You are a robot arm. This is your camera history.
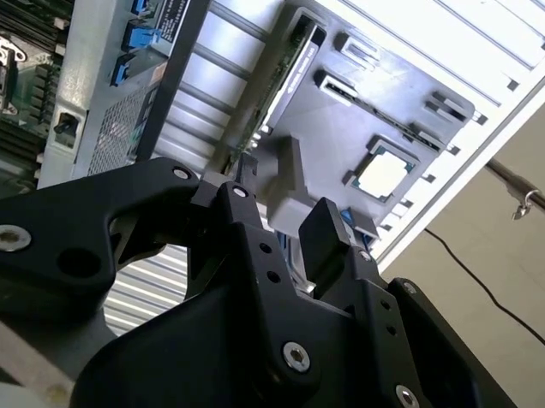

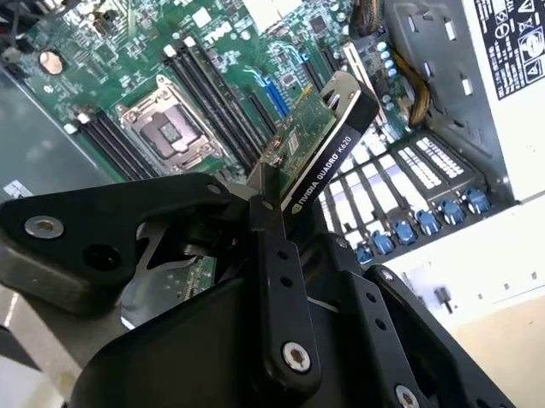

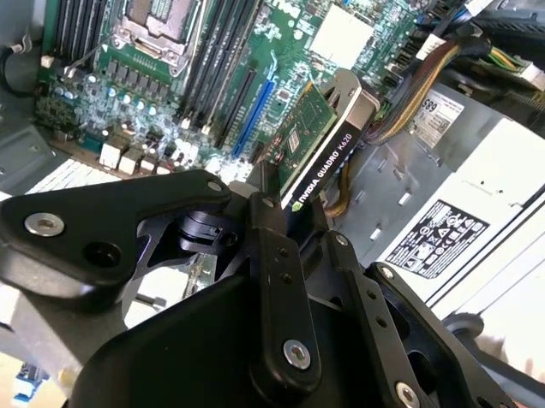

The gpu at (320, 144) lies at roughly 126 mm from the camera.
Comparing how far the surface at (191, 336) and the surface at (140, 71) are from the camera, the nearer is the surface at (191, 336).
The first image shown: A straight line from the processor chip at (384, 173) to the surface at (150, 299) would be 371 mm long.
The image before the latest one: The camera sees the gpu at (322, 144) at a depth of 121 mm.
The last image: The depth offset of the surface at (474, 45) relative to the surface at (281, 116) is -94 mm.
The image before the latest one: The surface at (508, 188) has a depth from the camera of 239 mm.
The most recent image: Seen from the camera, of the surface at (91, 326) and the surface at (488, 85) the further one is the surface at (488, 85).
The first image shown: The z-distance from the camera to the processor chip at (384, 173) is 361 mm.
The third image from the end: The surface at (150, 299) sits 499 mm from the camera.
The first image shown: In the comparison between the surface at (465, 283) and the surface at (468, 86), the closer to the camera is the surface at (468, 86).
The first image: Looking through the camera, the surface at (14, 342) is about 57 mm away.
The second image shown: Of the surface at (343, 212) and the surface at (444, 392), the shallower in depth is the surface at (444, 392).
